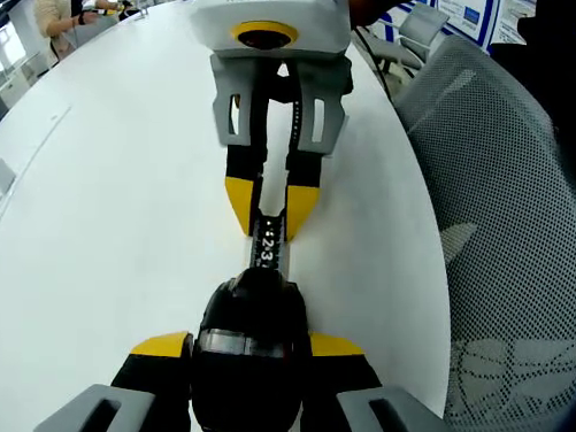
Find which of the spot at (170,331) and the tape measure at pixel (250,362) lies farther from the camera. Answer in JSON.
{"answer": "spot at (170,331)"}
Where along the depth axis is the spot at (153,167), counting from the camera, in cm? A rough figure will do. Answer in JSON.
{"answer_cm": 22}
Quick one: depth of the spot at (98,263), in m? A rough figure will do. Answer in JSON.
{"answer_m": 0.16}
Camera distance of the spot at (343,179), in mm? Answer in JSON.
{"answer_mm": 238}
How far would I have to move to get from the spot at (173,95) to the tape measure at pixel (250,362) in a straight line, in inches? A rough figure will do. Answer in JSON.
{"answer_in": 14}
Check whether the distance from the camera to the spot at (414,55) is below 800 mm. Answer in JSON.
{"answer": false}
